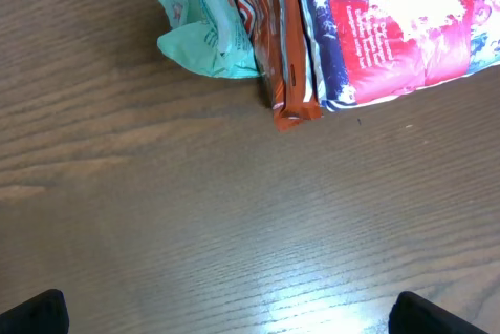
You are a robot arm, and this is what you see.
Q: Is the tool tip left of the teal packet at pixel (205, 43)? Yes or no?
A: No
Q: In the direction the gripper is pointing, how far off is the teal packet at pixel (205, 43) in cm?
A: 17.3
